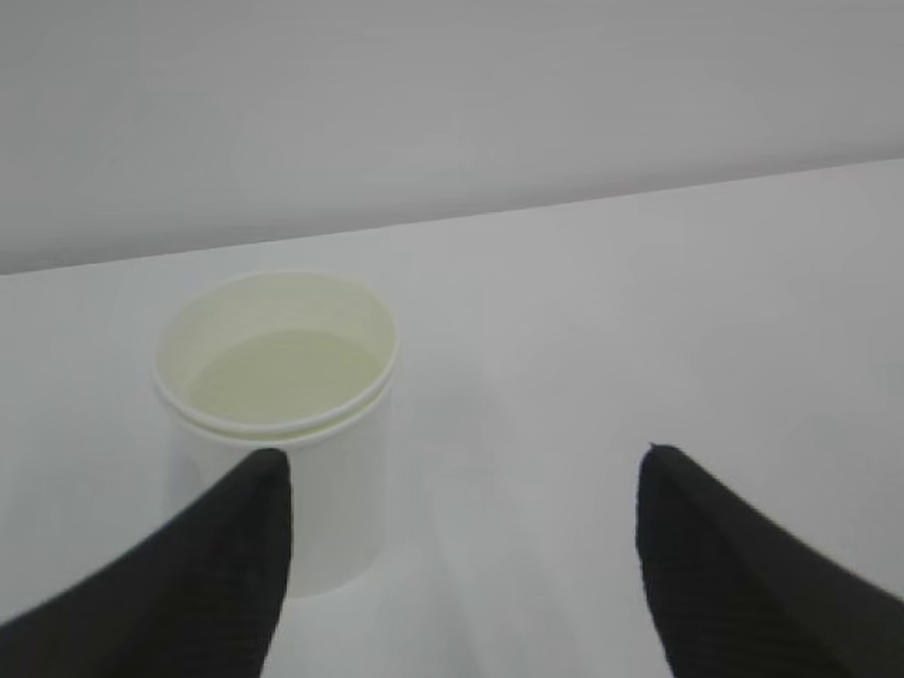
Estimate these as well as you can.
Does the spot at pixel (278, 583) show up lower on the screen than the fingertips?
Yes.
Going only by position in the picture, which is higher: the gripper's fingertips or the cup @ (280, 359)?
In the picture, the cup @ (280, 359) appears higher than the gripper's fingertips.
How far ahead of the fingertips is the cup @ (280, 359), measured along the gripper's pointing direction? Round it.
Around 11 cm to go.
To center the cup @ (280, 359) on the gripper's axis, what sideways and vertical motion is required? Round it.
It's 6 cm to the left and 2 cm down in the gripper's frame.
